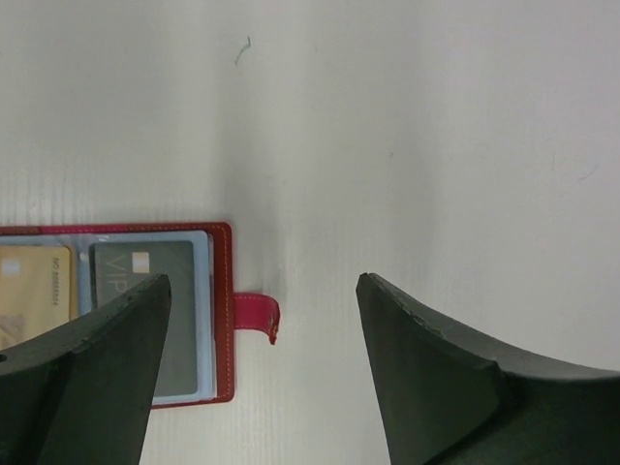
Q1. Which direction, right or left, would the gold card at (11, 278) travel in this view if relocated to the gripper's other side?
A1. Right.

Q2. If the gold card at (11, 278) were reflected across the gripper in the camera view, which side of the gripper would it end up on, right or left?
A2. Right.

